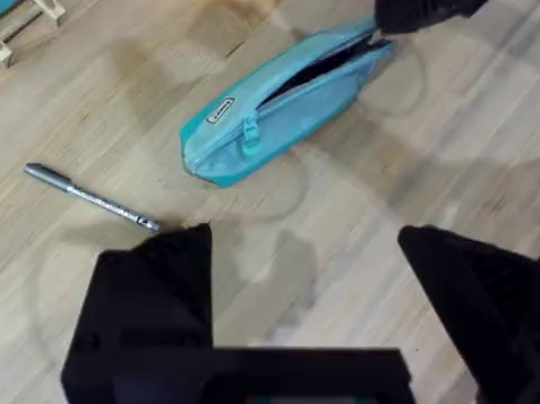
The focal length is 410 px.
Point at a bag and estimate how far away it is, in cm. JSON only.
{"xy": [302, 87], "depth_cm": 34.8}
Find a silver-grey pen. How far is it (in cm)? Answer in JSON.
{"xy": [53, 178], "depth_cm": 39.6}
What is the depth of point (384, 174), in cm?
45.4
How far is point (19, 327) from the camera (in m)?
0.383
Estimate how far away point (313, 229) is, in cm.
43.5
